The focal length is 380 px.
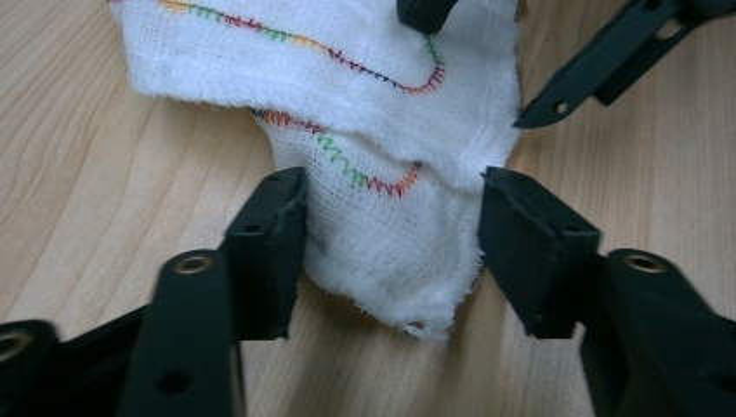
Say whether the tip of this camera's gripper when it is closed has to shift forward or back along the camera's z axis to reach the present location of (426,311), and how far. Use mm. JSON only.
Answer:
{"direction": "back", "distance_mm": 18}

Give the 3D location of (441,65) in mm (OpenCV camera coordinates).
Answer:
(24, -47, 124)

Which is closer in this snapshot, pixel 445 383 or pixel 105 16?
pixel 445 383

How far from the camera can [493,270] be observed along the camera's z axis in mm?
89

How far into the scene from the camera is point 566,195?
0.115 meters

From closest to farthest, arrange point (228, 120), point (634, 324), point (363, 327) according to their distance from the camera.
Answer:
point (634, 324) → point (363, 327) → point (228, 120)

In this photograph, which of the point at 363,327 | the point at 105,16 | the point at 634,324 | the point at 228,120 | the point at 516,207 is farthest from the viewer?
the point at 105,16

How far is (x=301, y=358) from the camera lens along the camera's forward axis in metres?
0.094

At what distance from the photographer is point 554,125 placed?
0.417ft

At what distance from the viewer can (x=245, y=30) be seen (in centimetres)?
10.6

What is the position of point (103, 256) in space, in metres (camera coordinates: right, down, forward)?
(-0.075, 0.013, 0.106)

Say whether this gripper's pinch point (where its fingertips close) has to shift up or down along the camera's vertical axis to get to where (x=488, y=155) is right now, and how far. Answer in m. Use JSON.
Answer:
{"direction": "up", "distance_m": 0.018}

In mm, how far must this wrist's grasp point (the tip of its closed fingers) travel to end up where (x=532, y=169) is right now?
45

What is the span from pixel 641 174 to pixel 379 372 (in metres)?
0.102

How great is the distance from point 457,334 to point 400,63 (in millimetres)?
81

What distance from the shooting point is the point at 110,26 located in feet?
0.489

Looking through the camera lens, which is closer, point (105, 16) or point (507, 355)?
point (507, 355)

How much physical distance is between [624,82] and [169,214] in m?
0.139

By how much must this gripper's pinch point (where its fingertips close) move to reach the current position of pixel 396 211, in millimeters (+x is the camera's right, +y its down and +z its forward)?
(-3, -1, -16)

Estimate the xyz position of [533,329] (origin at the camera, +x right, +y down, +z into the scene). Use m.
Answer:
(0.032, 0.023, 0.073)

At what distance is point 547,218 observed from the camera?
0.069m

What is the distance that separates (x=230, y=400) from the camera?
4.3 cm

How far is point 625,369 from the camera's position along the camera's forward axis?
5.7 centimetres

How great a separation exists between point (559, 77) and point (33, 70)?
18.0 centimetres

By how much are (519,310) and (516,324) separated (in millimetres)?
23

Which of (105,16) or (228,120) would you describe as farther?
(105,16)

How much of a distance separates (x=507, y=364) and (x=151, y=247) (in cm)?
10.1
